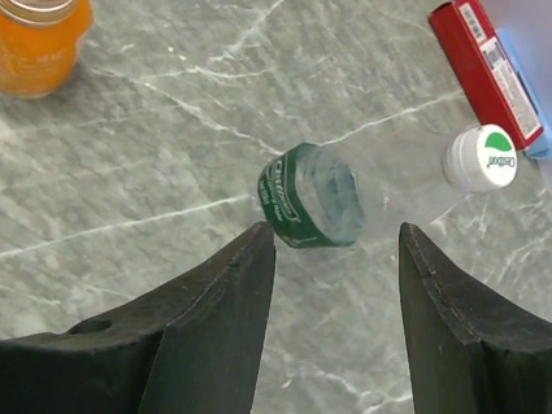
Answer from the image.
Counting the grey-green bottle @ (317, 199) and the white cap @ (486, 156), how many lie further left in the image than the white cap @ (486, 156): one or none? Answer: One
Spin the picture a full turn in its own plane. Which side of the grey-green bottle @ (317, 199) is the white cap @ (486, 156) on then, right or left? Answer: Right
